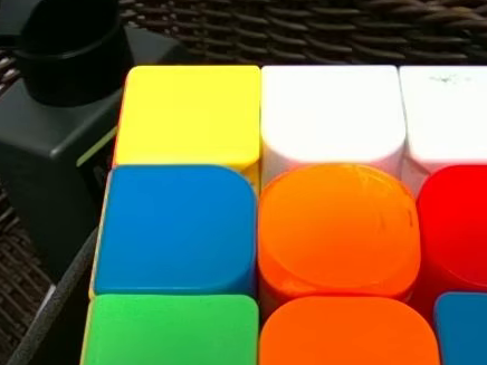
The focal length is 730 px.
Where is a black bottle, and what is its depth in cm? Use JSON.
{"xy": [44, 131], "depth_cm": 19.9}
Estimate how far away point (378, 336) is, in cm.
7.6
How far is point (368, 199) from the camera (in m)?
0.085
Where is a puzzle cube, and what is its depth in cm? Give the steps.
Position in the image: (336, 209)
Opposite edges: (258, 243), (417, 224)
Apparent span = sqrt((417 - 258)**2 + (243 - 224)**2) = 160 px
Physical span ~ 1.8 cm
Distance = focal length * physical span / apparent span = 730 * 1.8 / 160 = 8.2 cm
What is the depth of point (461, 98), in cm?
9.5
